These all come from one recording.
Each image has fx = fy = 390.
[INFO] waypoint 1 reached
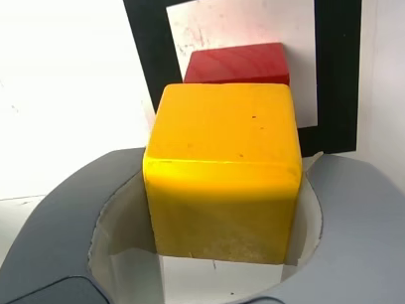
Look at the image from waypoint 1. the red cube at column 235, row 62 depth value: 16.0 cm
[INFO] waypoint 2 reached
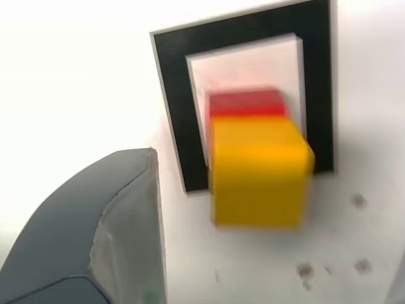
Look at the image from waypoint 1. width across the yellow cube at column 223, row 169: 4.0 cm
